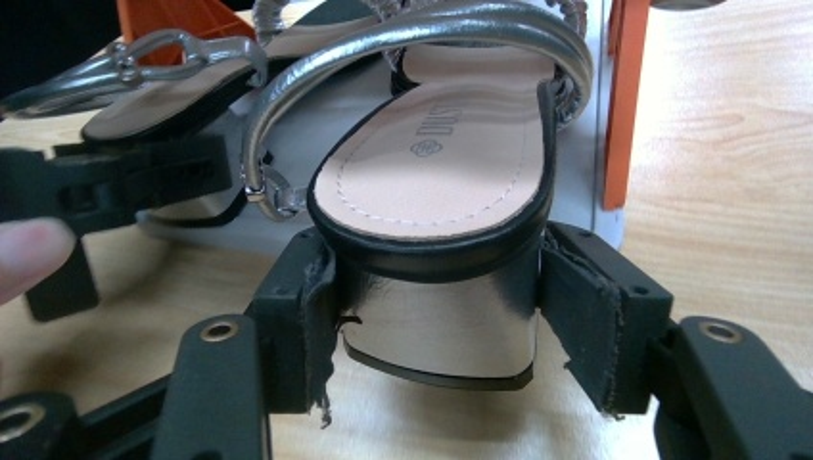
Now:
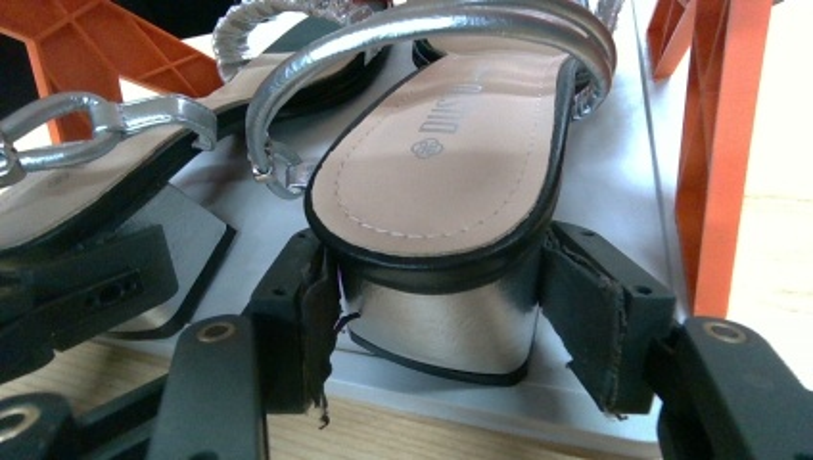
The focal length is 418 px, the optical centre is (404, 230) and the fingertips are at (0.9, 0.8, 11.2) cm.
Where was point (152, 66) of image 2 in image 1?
[205, 27]
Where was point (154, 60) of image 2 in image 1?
[207, 23]
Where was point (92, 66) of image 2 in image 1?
[162, 21]
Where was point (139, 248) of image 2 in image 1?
[209, 145]
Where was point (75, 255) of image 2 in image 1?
[174, 141]
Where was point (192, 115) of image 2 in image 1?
[254, 53]
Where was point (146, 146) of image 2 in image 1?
[214, 78]
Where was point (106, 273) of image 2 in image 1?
[191, 159]
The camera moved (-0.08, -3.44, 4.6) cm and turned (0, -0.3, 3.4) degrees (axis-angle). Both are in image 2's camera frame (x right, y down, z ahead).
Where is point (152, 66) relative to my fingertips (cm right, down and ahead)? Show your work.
In image 1: (205, 27)
Lens distortion: small
Corrected for the turn = (205, 27) rotated by (0, 0.3, -3.4) degrees = (196, 40)
Shift in x = 196 - 152 = 44 px
Pixels from centre = 196 - 404 = -208 px
Depth = (focal length * move right - pixels from centre * move ahead) / shift = (418 * (-0.08) - (-208) * 4.6) / 44 = (-33.44 - (-956.8)) / 44 = 923.36 / 44 = 21.0 cm
Right of the camera: about -12.8 cm
Down from the camera: about -8.4 cm
Offset = (right, down, depth) - fingertips = (-12.8, -8.4, 21.0) - (0.9, 0.8, 11.2) = (-13.7, -9.2, 9.8) cm
Would closing now pinch that exact spot? no
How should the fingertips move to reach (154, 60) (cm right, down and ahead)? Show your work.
In image 1: (207, 23)
Lens distortion: small
Corrected for the turn = (207, 23) rotated by (0, 0.3, -3.4) degrees = (198, 35)
Shift in x = 198 - 154 = 44 px
Pixels from centre = 198 - 404 = -206 px
Depth = (focal length * move right - pixels from centre * move ahead) / shift = (418 * (-0.08) - (-206) * 4.6) / 44 = (-33.44 - (-947.6)) / 44 = 914.16 / 44 = 20.8 cm
Right of the camera: about -12.6 cm
Down from the camera: about -8.6 cm
Offset = (right, down, depth) - fingertips = (-12.6, -8.6, 20.8) - (0.9, 0.8, 11.2) = (-13.5, -9.4, 9.6) cm
Would closing now pinch that exact spot? no
